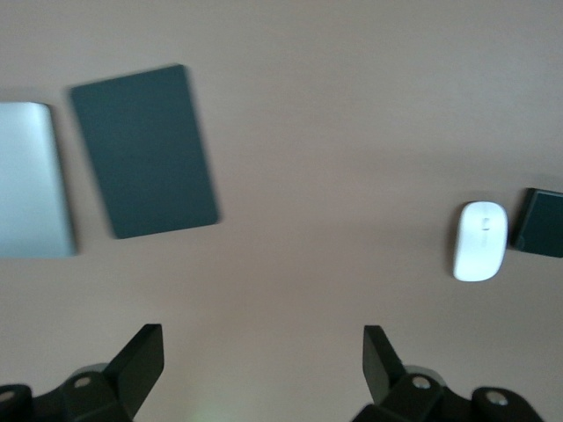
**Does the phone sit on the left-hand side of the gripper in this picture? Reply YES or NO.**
NO.

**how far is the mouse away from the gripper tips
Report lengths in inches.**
15.2

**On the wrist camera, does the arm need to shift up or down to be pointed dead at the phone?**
up

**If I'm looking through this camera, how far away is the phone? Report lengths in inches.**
17.5

